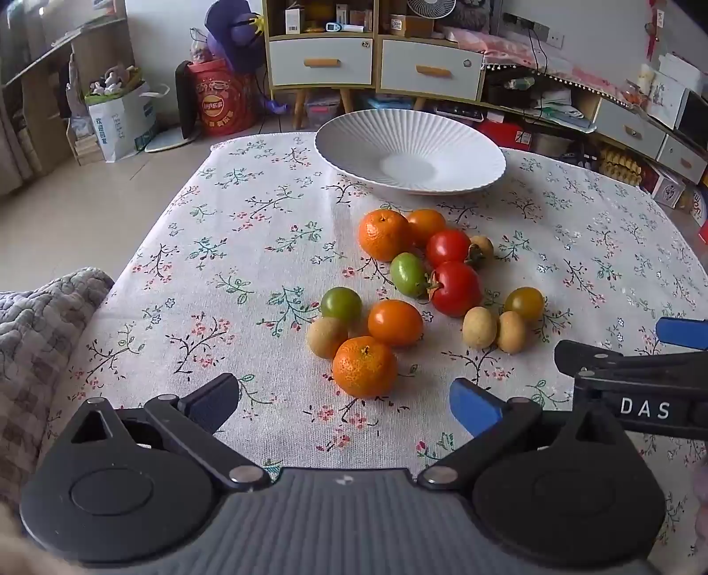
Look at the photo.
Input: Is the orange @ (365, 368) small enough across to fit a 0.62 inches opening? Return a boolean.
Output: false
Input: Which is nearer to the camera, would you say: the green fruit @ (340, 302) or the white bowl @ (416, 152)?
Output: the green fruit
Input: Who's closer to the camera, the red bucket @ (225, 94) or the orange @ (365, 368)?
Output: the orange
